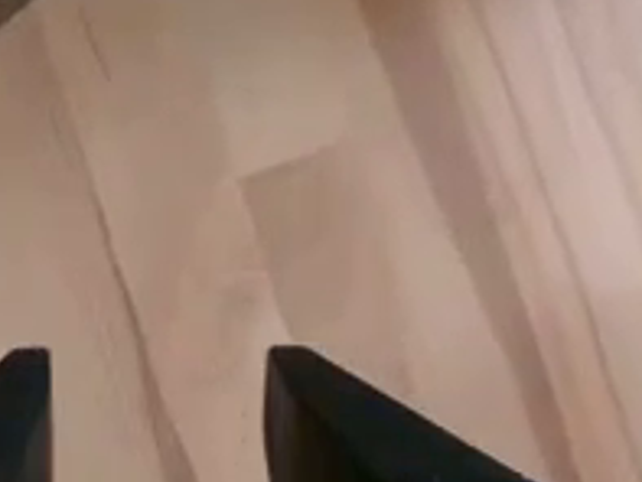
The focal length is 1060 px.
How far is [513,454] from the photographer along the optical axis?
372 millimetres

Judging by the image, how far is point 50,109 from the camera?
0.286m

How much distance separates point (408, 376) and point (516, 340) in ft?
0.157

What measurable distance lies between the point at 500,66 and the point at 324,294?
0.370 feet

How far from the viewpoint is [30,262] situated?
0.277 m

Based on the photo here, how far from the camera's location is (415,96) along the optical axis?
365mm

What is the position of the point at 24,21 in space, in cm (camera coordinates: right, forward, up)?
(-8.3, 28.4, 6.2)

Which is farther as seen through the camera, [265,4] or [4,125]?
[265,4]

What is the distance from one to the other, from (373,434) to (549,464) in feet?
1.012

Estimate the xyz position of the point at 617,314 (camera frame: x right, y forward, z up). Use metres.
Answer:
(0.101, 0.409, -0.026)

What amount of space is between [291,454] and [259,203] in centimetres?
22.8

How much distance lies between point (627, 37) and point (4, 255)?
0.866 ft

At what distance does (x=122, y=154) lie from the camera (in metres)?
0.298

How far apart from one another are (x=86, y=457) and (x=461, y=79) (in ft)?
0.610

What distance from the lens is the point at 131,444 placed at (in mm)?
290

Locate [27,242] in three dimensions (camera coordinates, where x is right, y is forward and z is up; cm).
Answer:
(-8.0, 27.8, -0.1)

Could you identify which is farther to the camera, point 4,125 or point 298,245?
point 298,245

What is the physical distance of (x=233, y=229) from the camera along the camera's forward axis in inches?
12.48

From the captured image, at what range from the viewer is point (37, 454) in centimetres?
8.1

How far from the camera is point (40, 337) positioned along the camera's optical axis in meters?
0.277
